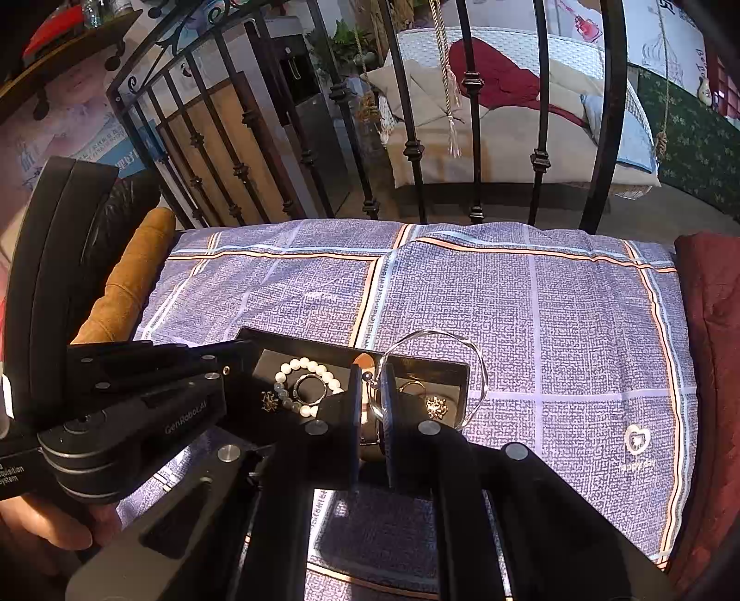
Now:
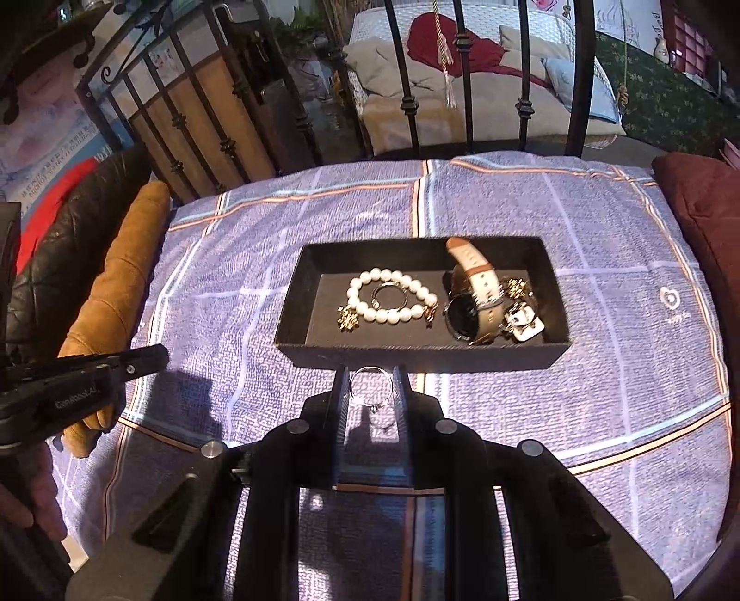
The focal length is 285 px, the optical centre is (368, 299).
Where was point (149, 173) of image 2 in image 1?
[158, 197]
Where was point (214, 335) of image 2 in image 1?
hidden
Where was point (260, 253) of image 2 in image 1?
[224, 311]
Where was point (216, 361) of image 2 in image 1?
hidden
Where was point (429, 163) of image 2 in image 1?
[407, 230]
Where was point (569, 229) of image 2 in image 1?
[535, 339]
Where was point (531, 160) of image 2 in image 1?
[524, 235]
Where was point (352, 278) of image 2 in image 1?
[283, 362]
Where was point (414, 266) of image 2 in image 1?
[340, 362]
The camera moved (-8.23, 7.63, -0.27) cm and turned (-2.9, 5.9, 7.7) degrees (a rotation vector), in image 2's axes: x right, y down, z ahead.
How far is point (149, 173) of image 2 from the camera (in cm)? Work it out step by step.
Same point in image 1: (158, 197)
Lens distortion: too large to triangulate
Estimated depth ≈ 39.7 cm
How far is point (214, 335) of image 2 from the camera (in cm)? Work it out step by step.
Same point in image 1: hidden, so can't triangulate
Estimated depth ≈ 24.8 cm
